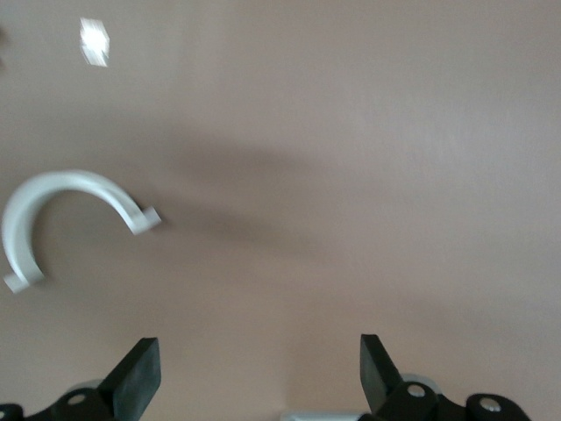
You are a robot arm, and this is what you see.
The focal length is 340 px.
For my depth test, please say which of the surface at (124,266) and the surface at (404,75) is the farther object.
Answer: The surface at (124,266)
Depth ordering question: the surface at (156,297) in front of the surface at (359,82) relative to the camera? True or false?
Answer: False
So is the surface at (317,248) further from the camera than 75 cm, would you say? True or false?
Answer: False
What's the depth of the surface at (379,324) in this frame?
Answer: 39.9 cm
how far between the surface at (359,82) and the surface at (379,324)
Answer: 27.3 cm
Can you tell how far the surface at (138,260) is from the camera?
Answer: 40.3 cm
